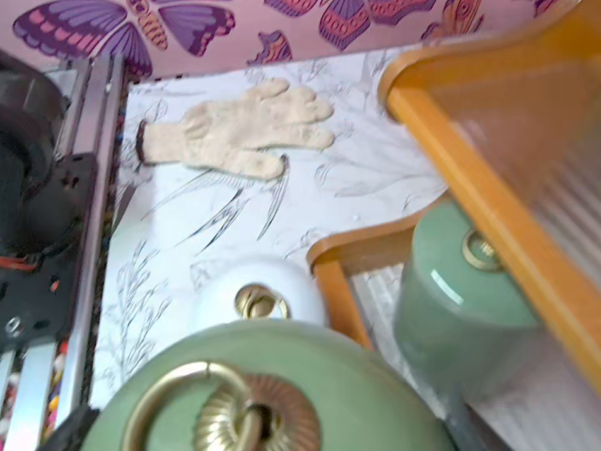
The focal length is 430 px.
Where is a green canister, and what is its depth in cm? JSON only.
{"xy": [466, 325], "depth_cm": 21.2}
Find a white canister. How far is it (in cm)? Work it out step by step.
Pixel: (265, 288)
Endpoints: (196, 296), (317, 291)
Span in the image = sqrt((317 - 196)^2 + (296 - 291)^2) = 121 px
Physical span: about 7.1 cm
Depth = focal length * physical span / span in the image = 430 * 7.1 / 121 = 25.2 cm
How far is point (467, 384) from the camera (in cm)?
24.7
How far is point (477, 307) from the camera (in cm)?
20.7
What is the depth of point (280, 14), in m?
0.621
